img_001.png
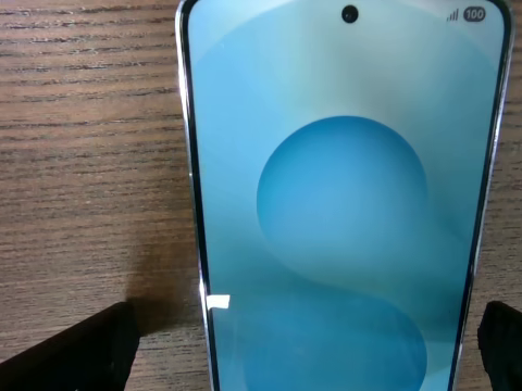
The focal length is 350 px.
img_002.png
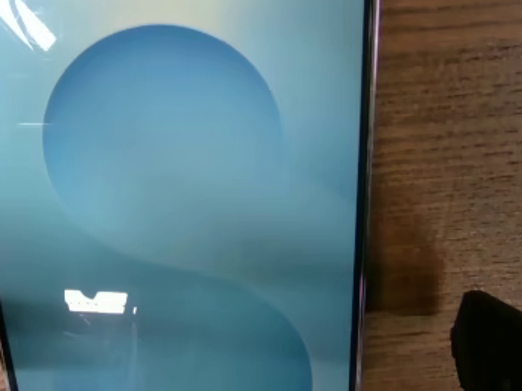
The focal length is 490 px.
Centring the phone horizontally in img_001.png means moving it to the left.
